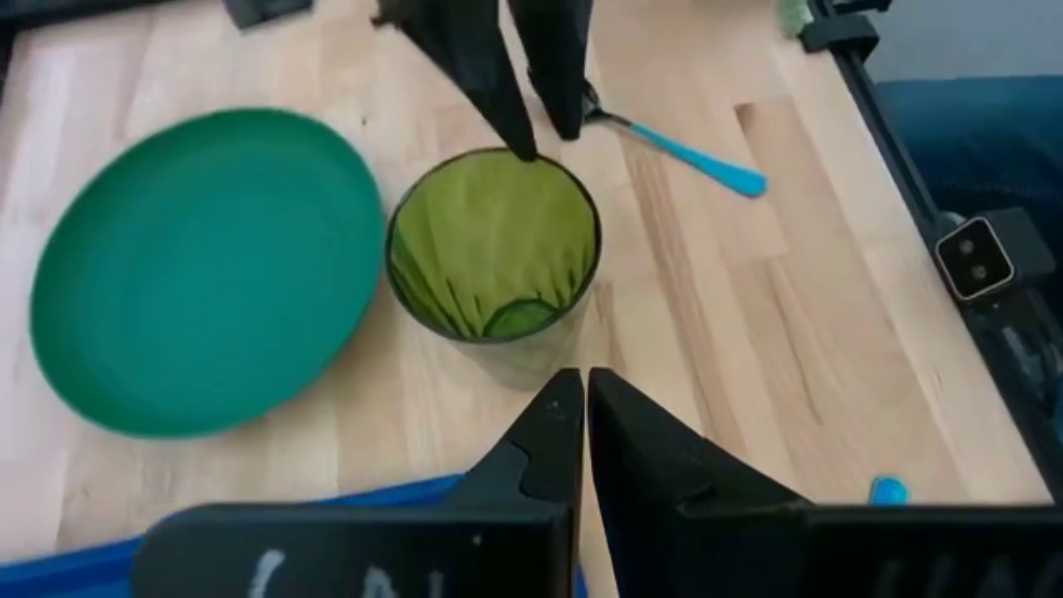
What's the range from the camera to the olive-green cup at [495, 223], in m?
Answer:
0.263 m.
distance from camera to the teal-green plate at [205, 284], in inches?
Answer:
15.5 in.
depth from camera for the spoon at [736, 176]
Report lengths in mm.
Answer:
390 mm.
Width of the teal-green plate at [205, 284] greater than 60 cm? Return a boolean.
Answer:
False
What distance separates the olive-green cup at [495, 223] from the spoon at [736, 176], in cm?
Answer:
21.5 cm.
